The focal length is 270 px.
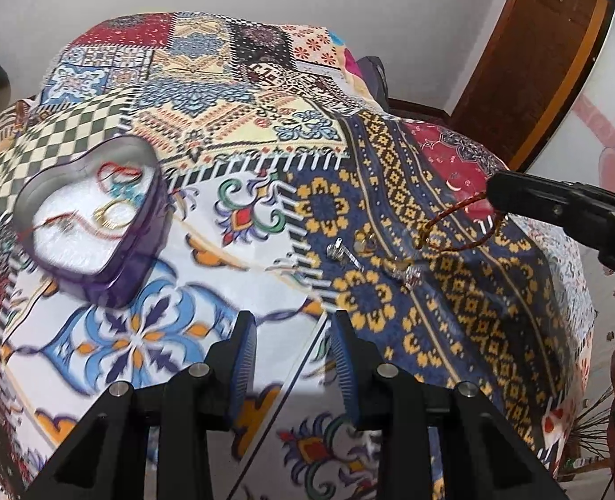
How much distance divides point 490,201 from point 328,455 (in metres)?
0.137

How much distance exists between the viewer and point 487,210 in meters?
0.203

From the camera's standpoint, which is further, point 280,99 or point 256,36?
point 256,36

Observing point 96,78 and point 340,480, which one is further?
point 96,78

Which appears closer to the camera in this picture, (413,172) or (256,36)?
(413,172)

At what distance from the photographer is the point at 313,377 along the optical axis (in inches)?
4.86

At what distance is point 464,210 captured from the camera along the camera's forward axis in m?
0.211

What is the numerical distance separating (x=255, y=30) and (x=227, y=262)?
62.9 cm

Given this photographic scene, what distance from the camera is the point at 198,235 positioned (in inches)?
6.09

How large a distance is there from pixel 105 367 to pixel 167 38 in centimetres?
64.7

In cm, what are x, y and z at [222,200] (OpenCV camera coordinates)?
(-5.3, -3.1, 16.3)

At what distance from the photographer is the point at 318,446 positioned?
10.3 cm

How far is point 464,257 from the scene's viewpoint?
0.173 metres

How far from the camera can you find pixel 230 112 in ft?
0.624

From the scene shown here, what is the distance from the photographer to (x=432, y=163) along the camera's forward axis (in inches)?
9.43

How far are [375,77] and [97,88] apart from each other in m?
1.366

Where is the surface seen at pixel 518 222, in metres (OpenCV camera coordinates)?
(0.186, -0.024, 0.186)

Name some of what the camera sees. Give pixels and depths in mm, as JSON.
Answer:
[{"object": "patterned patchwork bedspread", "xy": [138, 346], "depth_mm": 103}, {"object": "purple heart-shaped tin", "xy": [89, 226], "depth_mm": 106}]
